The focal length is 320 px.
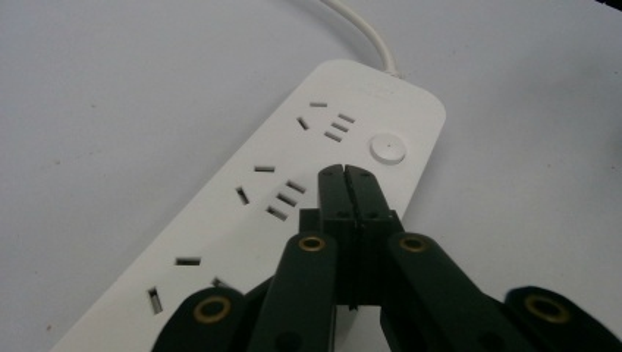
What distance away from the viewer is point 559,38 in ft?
0.80

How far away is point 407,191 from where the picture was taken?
0.12m

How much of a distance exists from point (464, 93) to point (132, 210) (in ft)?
0.65

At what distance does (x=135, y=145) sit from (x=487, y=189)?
17.8cm

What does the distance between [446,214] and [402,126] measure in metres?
0.05

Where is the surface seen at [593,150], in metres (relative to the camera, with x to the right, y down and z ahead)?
(0.160, -0.015, 0.179)

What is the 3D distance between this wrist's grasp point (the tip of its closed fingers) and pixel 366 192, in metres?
0.03

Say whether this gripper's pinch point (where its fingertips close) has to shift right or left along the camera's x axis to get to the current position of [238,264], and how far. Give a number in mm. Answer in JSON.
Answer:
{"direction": "left", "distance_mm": 32}

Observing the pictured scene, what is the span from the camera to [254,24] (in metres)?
0.23

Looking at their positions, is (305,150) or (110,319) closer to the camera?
(110,319)

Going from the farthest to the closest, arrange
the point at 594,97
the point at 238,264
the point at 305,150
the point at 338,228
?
the point at 594,97, the point at 305,150, the point at 238,264, the point at 338,228

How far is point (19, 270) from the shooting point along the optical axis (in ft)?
0.40

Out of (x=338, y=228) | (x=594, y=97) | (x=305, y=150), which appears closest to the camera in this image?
(x=338, y=228)

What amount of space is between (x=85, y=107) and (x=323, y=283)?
0.18 metres

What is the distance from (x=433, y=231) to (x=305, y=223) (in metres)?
0.08

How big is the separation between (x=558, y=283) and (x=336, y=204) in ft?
0.38

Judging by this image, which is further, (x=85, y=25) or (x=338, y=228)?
(x=85, y=25)

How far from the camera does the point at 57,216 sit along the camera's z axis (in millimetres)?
135

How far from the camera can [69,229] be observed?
0.434ft

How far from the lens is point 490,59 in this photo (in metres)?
0.22

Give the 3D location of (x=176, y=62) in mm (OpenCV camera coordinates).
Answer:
(-84, -71, 197)

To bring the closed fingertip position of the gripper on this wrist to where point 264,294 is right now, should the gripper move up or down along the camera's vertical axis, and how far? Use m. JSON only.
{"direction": "down", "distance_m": 0.017}

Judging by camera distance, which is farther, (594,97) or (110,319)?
(594,97)

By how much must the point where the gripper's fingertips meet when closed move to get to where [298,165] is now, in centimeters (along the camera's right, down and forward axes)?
(-1.4, -1.2, 0.8)

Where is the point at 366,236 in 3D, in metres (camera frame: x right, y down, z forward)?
(0.013, 0.014, 0.076)

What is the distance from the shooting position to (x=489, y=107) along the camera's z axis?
193 millimetres

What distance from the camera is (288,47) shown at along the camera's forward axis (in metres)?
0.21
